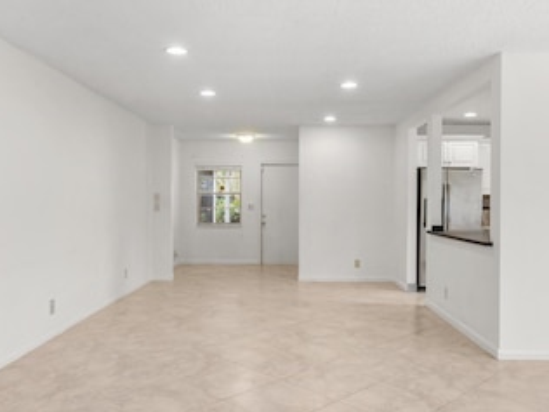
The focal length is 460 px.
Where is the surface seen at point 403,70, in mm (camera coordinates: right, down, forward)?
(1212, -1265, 4268)

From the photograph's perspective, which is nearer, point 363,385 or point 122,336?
point 363,385

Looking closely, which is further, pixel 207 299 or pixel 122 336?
pixel 207 299

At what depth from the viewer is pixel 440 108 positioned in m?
5.31

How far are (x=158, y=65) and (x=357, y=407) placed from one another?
3214mm

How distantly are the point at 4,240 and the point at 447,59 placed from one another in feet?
12.8

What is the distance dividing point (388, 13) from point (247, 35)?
1.02 m

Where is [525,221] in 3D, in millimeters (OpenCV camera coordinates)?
(2048, 127, 3707)

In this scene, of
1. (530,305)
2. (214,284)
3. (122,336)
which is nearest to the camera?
(530,305)

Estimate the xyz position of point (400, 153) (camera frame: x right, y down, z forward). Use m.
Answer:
(1.95, -0.81, 7.07)

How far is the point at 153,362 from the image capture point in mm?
3683

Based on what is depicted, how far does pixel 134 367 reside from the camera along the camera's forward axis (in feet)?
11.7

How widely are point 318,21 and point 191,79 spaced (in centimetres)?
188

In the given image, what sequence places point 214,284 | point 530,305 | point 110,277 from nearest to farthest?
1. point 530,305
2. point 110,277
3. point 214,284

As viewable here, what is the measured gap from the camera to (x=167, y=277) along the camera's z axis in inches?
298

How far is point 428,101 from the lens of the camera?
5643 millimetres

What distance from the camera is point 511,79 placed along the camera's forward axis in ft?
12.1

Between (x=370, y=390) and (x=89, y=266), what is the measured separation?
3.45 meters

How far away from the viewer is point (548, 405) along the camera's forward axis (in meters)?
2.85

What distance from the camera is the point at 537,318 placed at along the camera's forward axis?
372 cm

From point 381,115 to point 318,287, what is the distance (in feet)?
8.89

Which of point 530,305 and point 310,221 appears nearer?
point 530,305

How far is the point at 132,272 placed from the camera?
6.62 metres
